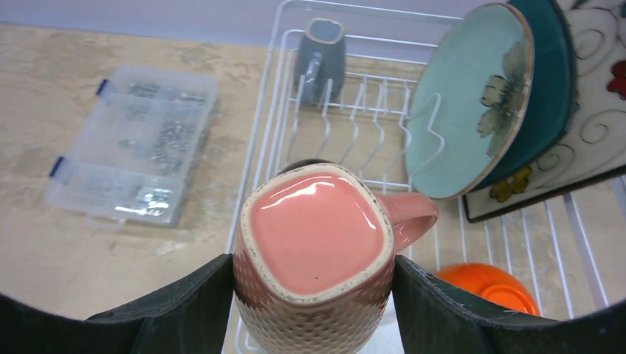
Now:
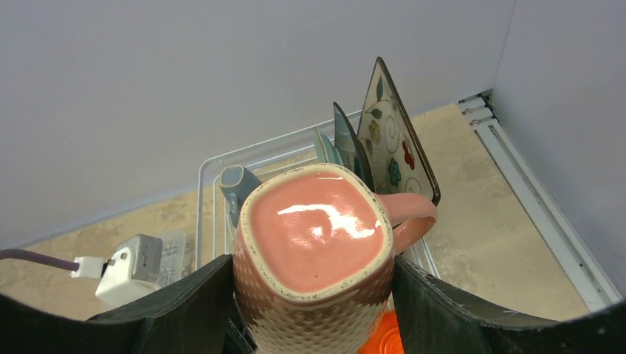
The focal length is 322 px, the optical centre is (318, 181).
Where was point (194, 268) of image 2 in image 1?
[214, 133]
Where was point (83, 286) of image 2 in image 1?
[45, 101]
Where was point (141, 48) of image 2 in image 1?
out of view
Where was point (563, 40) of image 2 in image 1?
out of view
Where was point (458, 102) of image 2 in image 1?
hidden
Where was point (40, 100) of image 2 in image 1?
out of view
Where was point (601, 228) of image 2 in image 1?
out of view
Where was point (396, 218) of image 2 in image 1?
moved
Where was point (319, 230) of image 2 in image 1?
moved
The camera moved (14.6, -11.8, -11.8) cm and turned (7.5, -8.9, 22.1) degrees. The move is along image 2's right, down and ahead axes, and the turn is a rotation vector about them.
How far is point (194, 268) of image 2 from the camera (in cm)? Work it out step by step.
Same point in image 1: (214, 133)
Lens distortion: small
Corrected for the turn = (214, 133) rotated by (-7.5, 8.9, -22.1) degrees = (264, 207)
Disparity in x = 264 - 194 = 70 px
Pixels from centre = 264 - 318 = -54 px
Depth = (focal length · move right - pixels from centre · move ahead) / disparity = (322 · 14.6 - (-54) · (-11.8)) / 70 = (4701.2 - 637.2) / 70 = 4064 / 70 = 58.1 cm
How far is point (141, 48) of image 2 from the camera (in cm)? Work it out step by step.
Same point in image 1: out of view, so can't triangulate
Depth ≈ 42.9 cm
